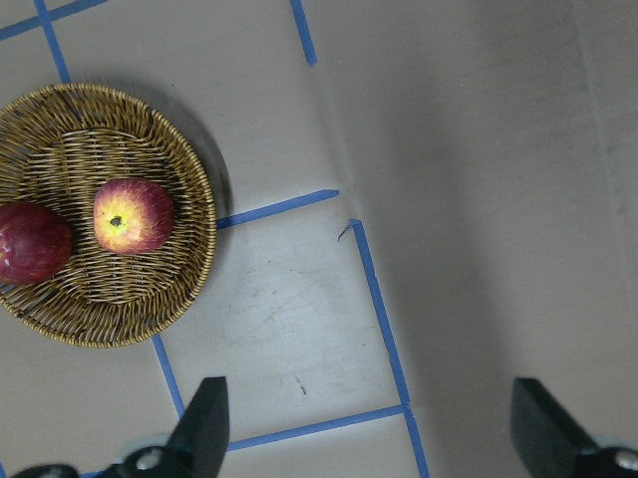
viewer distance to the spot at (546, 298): 18 inches.
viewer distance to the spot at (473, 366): 18 inches.
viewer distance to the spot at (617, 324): 18 inches.
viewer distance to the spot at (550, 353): 18 inches.
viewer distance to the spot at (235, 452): 19 inches.
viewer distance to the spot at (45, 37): 17 inches.
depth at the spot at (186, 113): 18 inches.
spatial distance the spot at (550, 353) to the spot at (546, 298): 2 inches.
